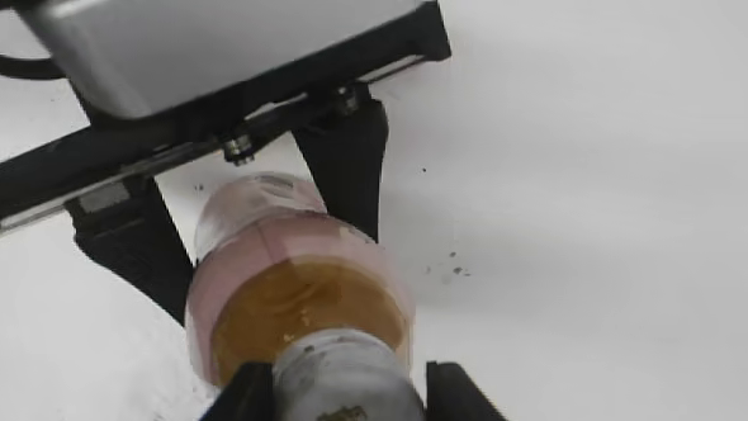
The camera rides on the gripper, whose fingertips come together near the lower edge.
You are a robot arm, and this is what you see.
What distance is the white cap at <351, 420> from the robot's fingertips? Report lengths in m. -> 0.009 m
